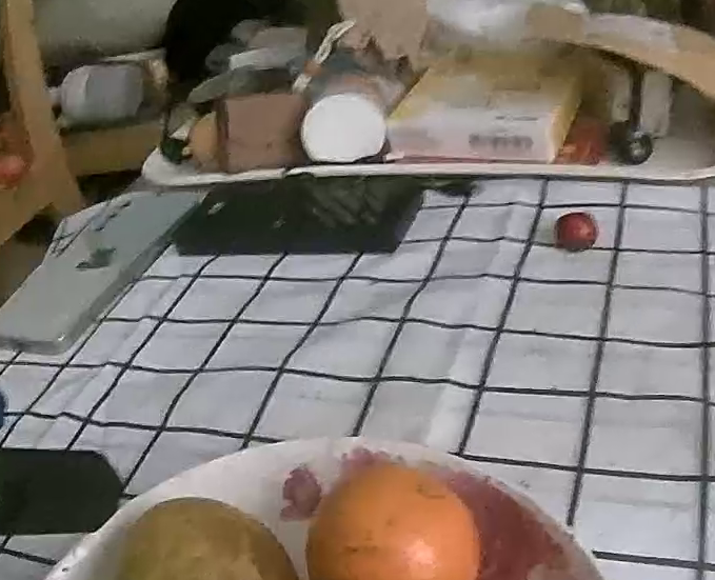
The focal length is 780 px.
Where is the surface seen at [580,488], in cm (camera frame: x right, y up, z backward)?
(8.1, -7.2, -27.2)

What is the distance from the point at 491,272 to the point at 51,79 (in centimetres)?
84.7

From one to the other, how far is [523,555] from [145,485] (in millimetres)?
170

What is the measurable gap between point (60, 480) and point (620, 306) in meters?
0.276

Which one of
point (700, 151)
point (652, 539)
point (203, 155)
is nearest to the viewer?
point (652, 539)

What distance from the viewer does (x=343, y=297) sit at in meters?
0.408

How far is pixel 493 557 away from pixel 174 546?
3.92 inches

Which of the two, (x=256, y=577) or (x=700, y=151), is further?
(x=700, y=151)

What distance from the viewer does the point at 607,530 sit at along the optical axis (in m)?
0.254

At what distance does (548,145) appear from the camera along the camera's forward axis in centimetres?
47.0

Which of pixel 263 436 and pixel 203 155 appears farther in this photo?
pixel 203 155

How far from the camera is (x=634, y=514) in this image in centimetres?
25.6

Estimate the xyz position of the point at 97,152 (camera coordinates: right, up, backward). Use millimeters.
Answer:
(-348, 191, -1005)

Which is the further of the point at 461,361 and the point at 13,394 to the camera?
the point at 13,394

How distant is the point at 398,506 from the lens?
0.214 m

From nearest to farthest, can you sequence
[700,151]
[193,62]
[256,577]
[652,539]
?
1. [256,577]
2. [652,539]
3. [700,151]
4. [193,62]

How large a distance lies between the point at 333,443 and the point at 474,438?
0.208 feet

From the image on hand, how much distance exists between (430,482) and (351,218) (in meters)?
0.247

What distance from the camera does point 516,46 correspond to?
0.544 metres

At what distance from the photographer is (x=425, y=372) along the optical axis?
34.3cm

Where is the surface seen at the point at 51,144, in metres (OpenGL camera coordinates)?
(-0.387, 0.192, -0.933)

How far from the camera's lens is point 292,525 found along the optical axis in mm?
270

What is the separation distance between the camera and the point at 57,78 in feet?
3.350
